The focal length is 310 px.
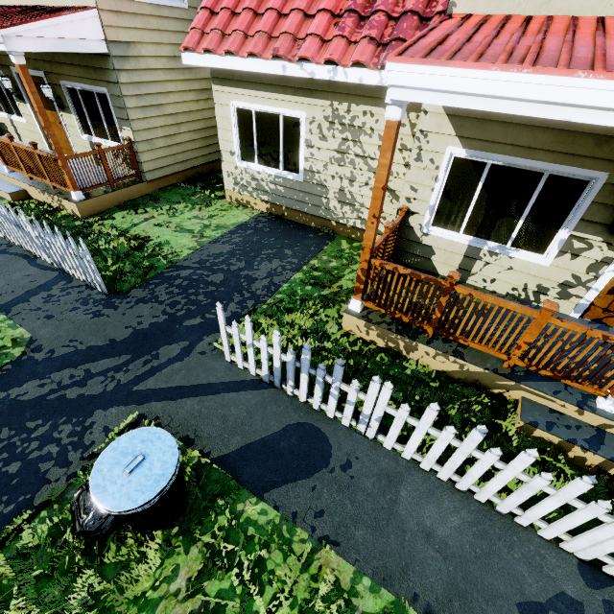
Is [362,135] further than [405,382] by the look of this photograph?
Yes

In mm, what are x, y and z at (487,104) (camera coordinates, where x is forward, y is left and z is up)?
(2645, -1558, 1748)

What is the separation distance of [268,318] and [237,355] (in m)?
1.01

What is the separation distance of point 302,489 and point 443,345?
2656 millimetres

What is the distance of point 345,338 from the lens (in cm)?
478

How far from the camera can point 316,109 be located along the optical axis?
6.16m

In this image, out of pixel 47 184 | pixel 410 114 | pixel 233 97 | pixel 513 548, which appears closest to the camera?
pixel 513 548

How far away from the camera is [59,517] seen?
9.93ft

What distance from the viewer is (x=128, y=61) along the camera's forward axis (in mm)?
7223

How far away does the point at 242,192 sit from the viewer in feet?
27.1

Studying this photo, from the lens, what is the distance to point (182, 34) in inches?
318

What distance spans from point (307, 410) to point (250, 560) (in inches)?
64.2

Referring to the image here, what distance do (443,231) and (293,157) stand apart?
3823 millimetres

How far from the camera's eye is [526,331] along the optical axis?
3730mm

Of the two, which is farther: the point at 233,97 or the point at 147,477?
the point at 233,97

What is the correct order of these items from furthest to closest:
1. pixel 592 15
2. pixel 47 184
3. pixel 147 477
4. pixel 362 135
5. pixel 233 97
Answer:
pixel 47 184 → pixel 233 97 → pixel 362 135 → pixel 592 15 → pixel 147 477

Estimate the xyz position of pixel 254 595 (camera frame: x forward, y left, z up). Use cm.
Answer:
(267, 46, -251)

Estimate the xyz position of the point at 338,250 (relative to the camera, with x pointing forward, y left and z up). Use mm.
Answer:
(6953, -706, 1271)

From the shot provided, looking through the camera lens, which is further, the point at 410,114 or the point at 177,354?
the point at 410,114

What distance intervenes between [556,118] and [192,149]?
31.7ft

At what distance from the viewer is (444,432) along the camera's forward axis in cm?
302

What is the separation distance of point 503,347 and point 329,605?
371 centimetres

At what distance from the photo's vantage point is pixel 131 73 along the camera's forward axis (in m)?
7.38
